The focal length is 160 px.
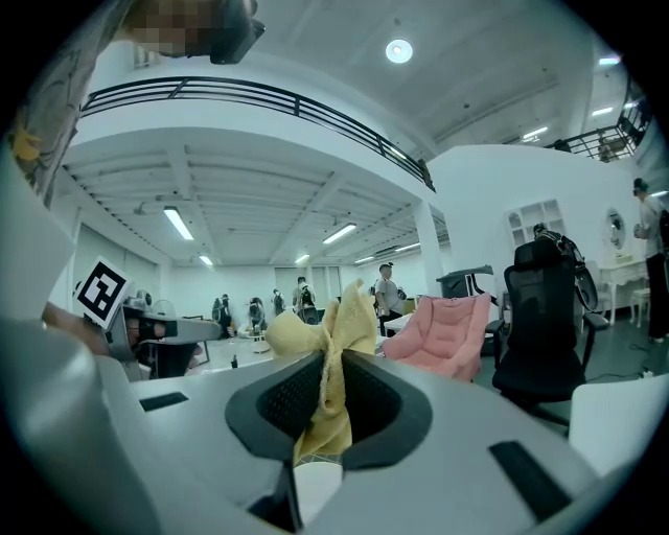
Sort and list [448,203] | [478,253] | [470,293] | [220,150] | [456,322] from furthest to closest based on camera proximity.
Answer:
1. [448,203]
2. [478,253]
3. [470,293]
4. [220,150]
5. [456,322]

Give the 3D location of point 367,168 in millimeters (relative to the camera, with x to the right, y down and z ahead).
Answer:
(387, -1229, 1684)

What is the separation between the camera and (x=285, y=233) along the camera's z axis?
3.915 metres

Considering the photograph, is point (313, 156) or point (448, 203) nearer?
point (313, 156)

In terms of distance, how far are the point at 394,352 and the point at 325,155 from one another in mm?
1903

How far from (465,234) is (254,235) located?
4.763 m

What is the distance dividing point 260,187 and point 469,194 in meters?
3.799

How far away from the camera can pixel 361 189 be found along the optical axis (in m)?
2.508

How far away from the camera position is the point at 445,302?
120.5cm

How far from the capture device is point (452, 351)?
944 millimetres

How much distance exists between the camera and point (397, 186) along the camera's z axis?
80.54 inches

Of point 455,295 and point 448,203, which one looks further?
point 448,203

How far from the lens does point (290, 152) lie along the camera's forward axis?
1.294m

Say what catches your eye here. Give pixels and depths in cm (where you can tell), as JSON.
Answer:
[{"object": "black office chair", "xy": [544, 334]}, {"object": "pink padded armchair", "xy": [443, 332], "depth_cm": 109.6}]

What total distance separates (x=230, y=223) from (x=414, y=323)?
11.803 ft

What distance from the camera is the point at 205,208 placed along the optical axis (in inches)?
84.50

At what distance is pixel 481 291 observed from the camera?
4.726ft

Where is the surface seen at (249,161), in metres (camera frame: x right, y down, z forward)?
(-1.030, -1.308, 1.521)
